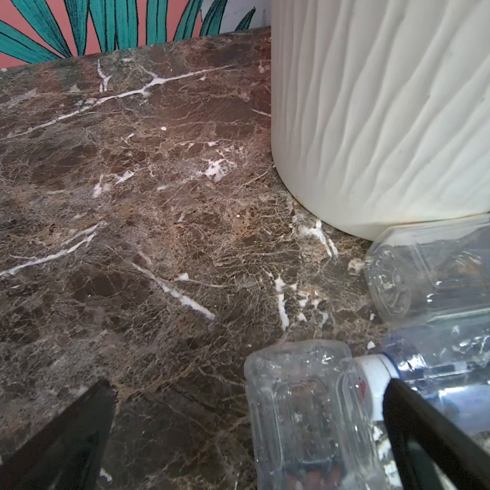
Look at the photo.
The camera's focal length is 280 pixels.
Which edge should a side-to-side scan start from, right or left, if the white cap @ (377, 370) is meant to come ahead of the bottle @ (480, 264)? left
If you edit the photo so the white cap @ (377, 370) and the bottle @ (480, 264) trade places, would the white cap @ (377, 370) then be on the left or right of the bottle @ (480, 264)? right
